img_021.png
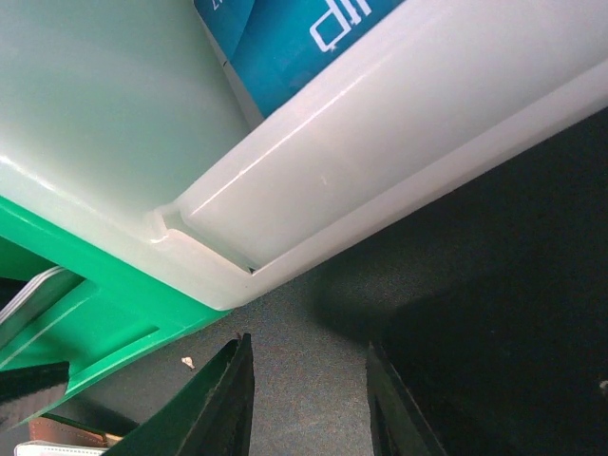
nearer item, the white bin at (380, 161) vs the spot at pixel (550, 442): The white bin at (380, 161)
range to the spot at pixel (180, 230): 6 cm
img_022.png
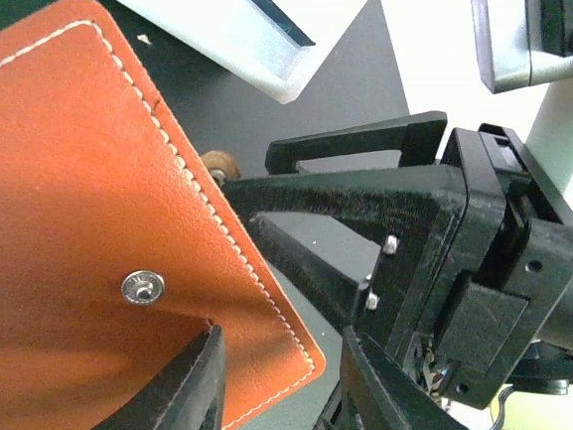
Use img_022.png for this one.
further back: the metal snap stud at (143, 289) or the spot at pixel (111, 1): The spot at pixel (111, 1)
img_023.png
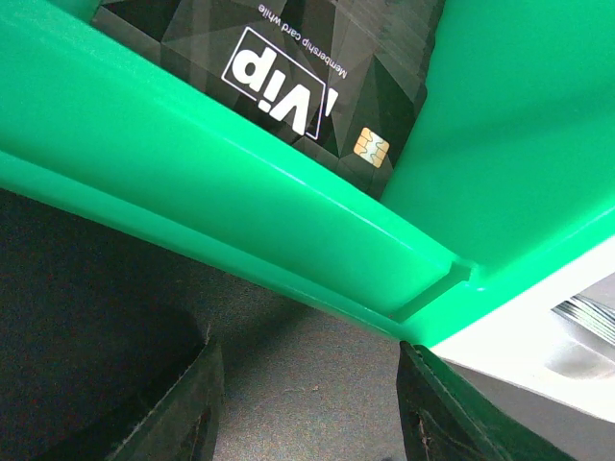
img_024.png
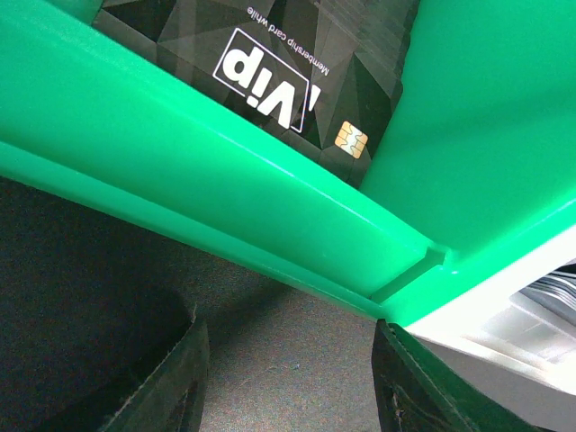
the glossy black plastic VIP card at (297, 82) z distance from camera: 10 cm
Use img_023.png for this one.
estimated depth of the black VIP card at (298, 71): 10 cm
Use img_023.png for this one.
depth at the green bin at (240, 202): 6 cm
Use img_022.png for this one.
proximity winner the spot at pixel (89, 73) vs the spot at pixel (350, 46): The spot at pixel (89, 73)
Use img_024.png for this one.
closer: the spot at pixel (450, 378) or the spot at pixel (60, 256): The spot at pixel (450, 378)
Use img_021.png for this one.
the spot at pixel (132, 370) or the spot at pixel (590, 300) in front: The spot at pixel (590, 300)
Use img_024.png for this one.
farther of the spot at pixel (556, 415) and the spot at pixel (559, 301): The spot at pixel (556, 415)
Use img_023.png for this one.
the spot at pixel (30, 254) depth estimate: 8 cm
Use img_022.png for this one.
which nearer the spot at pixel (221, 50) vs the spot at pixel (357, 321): The spot at pixel (357, 321)
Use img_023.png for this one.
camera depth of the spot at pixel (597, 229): 7 cm
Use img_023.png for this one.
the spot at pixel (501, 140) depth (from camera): 9 cm
